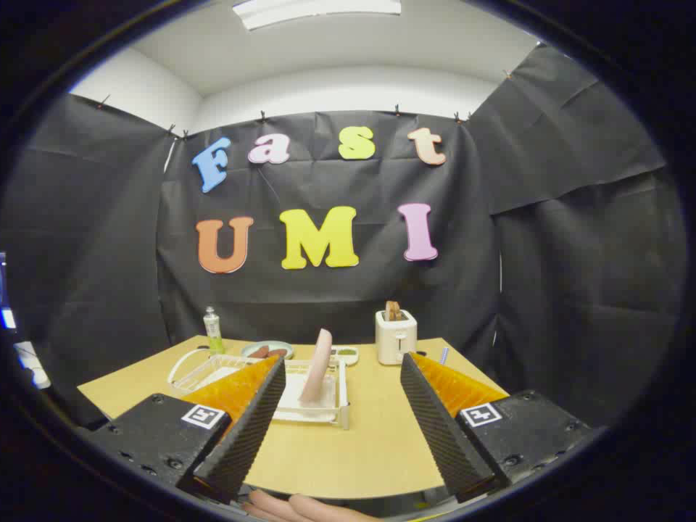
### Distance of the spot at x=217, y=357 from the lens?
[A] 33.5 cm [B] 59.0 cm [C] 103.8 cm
B

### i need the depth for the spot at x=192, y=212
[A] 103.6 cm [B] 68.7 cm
A

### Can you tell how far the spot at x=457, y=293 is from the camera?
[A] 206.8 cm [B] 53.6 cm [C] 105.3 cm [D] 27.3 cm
C

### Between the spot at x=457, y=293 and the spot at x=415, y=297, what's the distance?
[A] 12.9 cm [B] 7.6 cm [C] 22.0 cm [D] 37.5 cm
C

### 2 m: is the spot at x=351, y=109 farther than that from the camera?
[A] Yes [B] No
B

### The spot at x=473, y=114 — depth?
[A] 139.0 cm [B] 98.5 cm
B

